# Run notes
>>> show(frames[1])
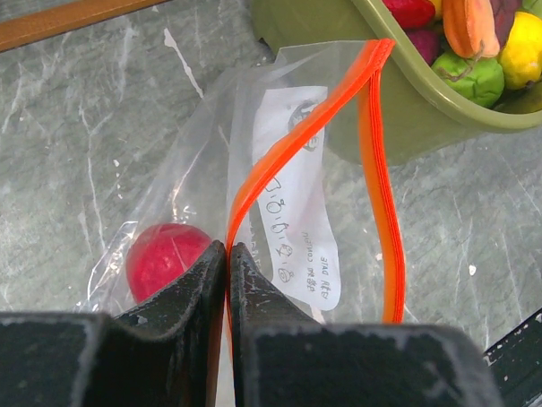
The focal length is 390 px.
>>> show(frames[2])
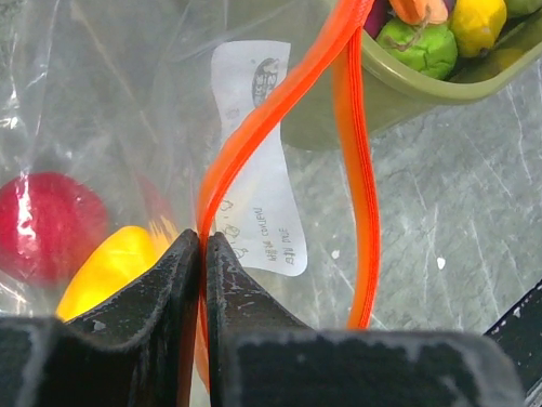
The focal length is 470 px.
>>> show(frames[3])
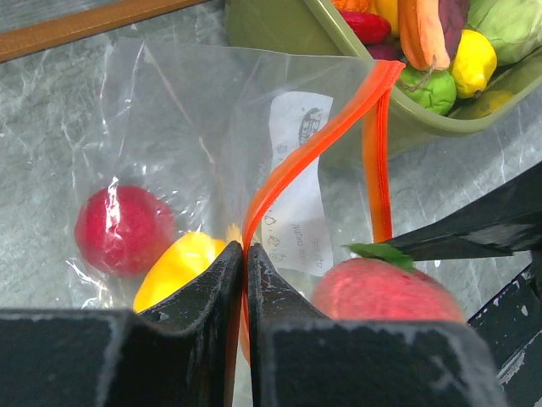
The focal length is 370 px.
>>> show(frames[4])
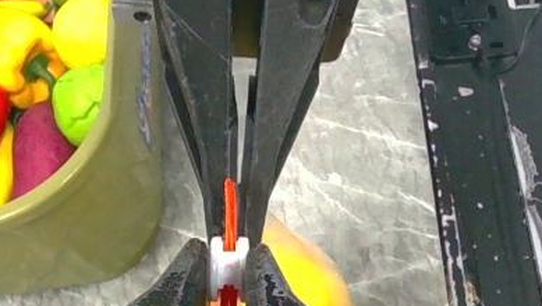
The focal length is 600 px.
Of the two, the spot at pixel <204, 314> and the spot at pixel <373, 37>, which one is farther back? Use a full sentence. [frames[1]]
Between the spot at pixel <204, 314> and the spot at pixel <373, 37>, the greater distance from the camera belongs to the spot at pixel <373, 37>.
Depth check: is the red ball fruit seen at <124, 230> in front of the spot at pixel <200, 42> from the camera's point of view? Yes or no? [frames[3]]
yes
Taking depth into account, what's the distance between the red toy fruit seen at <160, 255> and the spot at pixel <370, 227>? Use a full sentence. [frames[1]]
Going straight from the red toy fruit seen at <160, 255> to the spot at pixel <370, 227> covers 21.5 centimetres.
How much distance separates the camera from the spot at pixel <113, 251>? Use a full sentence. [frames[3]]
The spot at pixel <113, 251> lies at roughly 27.2 centimetres from the camera.
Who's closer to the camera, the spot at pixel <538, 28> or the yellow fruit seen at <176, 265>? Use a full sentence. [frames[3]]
Weighing the spot at pixel <538, 28> against the yellow fruit seen at <176, 265> for camera distance, the nearer is the yellow fruit seen at <176, 265>.
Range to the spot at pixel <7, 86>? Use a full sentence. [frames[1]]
The estimated depth of the spot at pixel <7, 86> from the camera is 32.2 centimetres.
